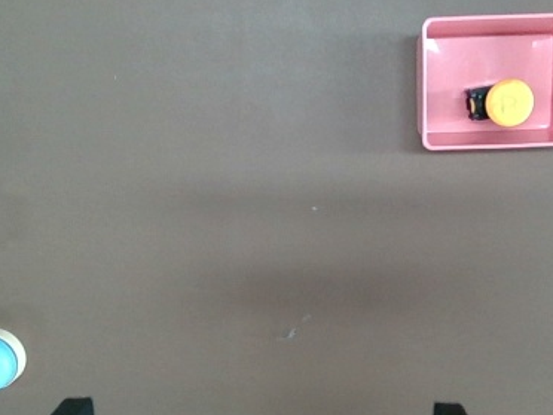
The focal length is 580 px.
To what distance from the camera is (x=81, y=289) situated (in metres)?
0.603

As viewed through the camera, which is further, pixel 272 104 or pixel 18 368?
pixel 18 368

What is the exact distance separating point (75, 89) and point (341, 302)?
336 millimetres

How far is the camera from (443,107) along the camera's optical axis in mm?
544

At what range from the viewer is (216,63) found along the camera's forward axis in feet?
1.805

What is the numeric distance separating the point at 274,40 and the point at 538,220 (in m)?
0.314

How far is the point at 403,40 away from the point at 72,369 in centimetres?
47.8

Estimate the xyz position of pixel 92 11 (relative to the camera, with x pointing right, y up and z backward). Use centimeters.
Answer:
(-17.2, 18.5, -54.8)

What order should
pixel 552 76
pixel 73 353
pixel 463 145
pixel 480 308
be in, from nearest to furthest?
pixel 463 145 → pixel 552 76 → pixel 480 308 → pixel 73 353

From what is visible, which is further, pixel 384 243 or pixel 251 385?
pixel 251 385

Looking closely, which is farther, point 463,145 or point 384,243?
point 384,243

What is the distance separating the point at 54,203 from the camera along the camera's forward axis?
587mm

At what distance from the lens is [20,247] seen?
0.598 meters

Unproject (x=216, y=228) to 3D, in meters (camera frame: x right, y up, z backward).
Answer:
(-0.060, -0.021, -0.581)

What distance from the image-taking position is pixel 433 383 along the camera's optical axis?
0.598 meters

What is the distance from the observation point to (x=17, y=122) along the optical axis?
1.880 feet

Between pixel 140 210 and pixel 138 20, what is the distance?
0.183m

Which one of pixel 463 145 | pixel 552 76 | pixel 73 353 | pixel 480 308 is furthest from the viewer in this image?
pixel 73 353

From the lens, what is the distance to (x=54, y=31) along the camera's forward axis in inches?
21.82

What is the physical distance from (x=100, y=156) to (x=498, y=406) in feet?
1.597

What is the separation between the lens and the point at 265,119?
0.557m

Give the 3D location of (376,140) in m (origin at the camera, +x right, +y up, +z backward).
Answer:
(0.098, 0.065, -0.554)

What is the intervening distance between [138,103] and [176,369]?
0.278 m
